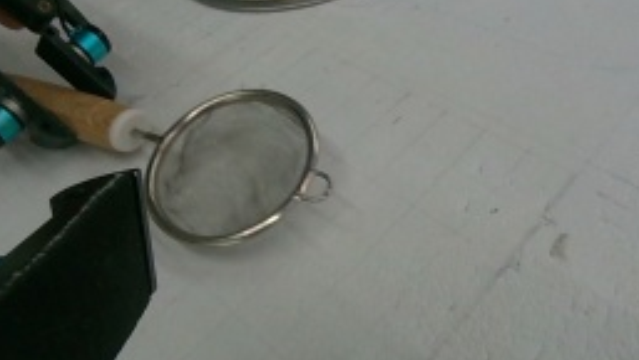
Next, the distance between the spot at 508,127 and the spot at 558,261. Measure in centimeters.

6.4 cm

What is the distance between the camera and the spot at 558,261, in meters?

0.175 m

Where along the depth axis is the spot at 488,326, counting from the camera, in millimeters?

166 mm

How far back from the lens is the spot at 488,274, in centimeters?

17.7 cm

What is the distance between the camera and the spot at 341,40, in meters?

0.271 m

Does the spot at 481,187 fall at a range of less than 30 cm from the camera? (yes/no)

yes

